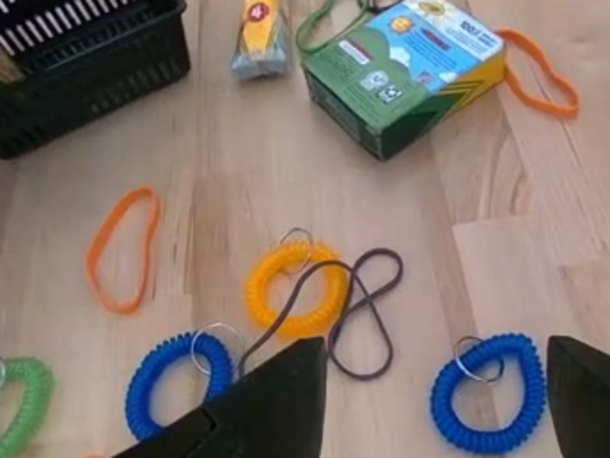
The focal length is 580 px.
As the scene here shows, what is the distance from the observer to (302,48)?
1.261ft

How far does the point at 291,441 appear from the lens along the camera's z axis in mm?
81

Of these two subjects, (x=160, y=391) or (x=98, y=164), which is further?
(x=98, y=164)

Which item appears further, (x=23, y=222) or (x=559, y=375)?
(x=23, y=222)

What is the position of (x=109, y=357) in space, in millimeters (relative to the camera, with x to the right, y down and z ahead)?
(-96, 64, 296)

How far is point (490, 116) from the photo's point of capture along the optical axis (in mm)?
327

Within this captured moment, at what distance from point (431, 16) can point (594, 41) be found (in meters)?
0.10

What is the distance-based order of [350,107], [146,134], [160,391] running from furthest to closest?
[146,134], [350,107], [160,391]

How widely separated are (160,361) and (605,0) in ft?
1.14

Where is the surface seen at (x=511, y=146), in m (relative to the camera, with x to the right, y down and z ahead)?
(0.116, -0.047, 0.312)

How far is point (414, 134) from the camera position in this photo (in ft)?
1.06

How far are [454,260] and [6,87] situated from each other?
0.26 m

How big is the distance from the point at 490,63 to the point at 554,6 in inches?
3.53

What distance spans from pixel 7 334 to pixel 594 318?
0.969 ft

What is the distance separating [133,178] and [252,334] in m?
0.13

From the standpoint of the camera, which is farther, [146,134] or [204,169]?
[146,134]

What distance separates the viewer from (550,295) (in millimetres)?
262

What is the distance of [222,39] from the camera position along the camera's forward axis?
0.41 metres

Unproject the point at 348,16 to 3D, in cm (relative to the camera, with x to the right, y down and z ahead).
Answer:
(3.1, -14.3, 39.6)

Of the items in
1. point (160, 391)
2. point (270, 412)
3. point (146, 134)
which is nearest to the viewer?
point (270, 412)

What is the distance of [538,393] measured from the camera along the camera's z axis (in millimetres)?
234

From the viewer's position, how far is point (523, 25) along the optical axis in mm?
359

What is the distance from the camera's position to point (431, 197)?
12.03 inches
